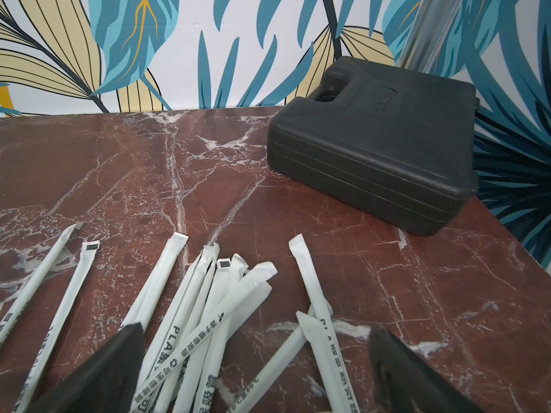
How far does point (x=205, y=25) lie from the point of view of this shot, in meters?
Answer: 0.337
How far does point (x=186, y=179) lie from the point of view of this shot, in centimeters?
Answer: 27.1
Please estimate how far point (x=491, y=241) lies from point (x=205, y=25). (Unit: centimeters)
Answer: 43.5
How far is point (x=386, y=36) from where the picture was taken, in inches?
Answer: 15.8
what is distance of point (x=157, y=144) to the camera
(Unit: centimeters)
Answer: 31.2
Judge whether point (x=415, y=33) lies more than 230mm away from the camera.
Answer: Yes.
